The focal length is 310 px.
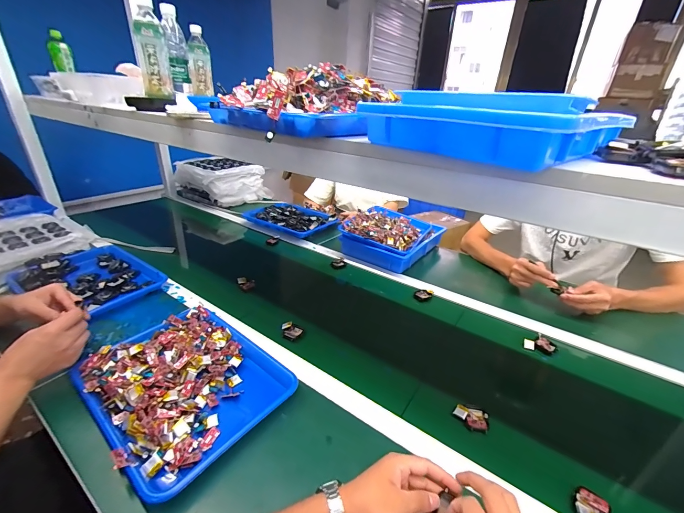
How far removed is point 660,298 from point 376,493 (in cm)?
84.1

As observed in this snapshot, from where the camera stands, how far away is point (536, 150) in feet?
0.829

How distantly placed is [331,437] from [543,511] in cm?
29.0

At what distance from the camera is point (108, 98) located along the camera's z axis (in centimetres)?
72.2

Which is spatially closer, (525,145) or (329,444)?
(525,145)

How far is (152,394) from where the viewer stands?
0.485 metres

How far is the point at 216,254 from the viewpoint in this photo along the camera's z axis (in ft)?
4.862

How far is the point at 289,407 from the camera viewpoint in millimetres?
504

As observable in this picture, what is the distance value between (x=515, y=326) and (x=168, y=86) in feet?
3.174

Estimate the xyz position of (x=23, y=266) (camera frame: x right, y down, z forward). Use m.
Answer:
(-0.822, 0.026, 0.809)

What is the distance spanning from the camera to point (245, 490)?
16.54 inches

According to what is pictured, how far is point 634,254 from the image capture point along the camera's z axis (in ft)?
3.013

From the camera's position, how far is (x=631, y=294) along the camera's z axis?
2.504 ft

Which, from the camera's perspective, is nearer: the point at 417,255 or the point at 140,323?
the point at 140,323

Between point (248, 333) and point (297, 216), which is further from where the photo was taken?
point (297, 216)

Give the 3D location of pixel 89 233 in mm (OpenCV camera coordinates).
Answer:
(-783, -72, 971)

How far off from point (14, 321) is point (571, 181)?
951 mm

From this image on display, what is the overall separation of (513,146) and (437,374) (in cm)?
99.0

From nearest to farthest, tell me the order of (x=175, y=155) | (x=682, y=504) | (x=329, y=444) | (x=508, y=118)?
(x=508, y=118) < (x=329, y=444) < (x=682, y=504) < (x=175, y=155)

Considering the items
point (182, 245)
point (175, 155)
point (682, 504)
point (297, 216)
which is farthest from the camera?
point (182, 245)

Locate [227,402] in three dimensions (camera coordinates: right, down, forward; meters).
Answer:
(-0.187, 0.239, 0.513)

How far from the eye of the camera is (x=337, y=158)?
1.326 ft

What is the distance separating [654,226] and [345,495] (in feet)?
1.327
